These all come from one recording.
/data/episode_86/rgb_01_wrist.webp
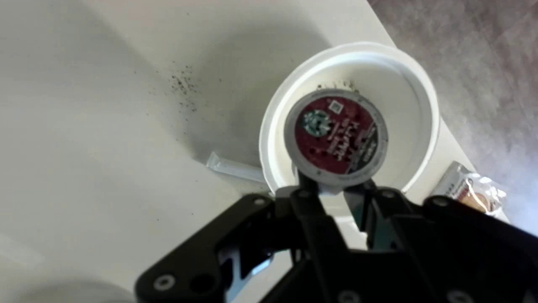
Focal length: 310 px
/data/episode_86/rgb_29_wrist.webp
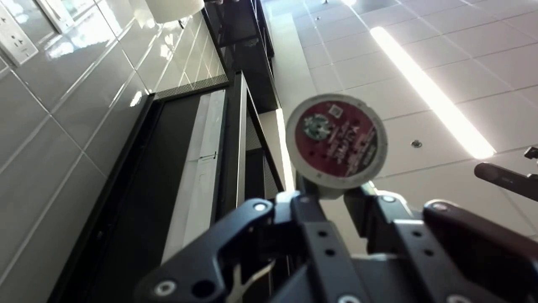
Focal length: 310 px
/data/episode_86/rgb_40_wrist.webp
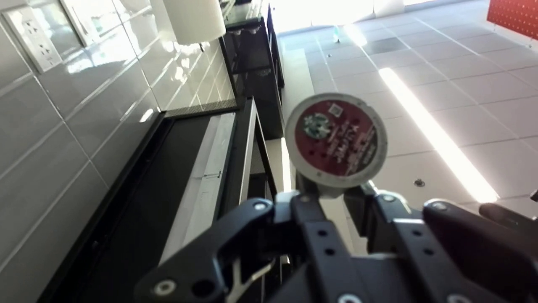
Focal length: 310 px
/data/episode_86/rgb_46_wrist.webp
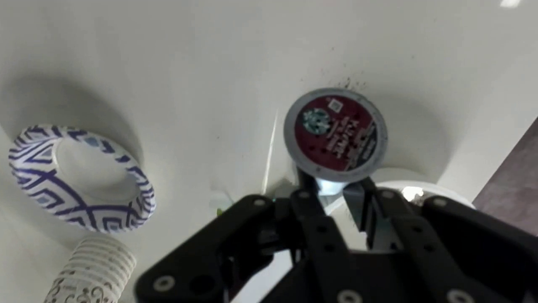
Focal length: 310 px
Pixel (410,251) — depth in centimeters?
8.8 centimeters

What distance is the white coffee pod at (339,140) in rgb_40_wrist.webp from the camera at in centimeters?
13.6 centimeters

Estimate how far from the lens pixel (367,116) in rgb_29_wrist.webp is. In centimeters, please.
13.9 centimeters

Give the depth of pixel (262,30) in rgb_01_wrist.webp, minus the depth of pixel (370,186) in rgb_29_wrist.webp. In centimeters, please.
11.9 centimeters

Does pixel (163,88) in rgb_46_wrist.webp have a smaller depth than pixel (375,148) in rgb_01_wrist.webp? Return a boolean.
false

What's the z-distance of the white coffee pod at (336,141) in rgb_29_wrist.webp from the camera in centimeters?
13.7 centimeters

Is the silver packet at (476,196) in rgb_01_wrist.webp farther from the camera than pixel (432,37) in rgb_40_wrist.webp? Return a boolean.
false

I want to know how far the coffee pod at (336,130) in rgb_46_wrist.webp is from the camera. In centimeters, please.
13.8 centimeters

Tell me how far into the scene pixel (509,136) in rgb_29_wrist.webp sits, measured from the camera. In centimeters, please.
184.2 centimeters

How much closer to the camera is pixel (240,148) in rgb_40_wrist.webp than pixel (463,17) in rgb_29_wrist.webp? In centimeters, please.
205.9 centimeters

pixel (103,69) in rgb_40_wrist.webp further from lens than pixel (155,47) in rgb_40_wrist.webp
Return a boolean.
false

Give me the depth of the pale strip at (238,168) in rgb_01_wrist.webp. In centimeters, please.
29.5 centimeters

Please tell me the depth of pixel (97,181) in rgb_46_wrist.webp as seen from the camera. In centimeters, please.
37.2 centimeters

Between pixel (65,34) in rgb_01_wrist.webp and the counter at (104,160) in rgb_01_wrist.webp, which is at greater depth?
the counter at (104,160) in rgb_01_wrist.webp

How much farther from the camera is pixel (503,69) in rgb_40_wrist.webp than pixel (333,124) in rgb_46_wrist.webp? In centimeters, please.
264.5 centimeters

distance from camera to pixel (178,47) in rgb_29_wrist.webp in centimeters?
136.9 centimeters

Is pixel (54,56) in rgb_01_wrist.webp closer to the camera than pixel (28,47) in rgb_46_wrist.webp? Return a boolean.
true

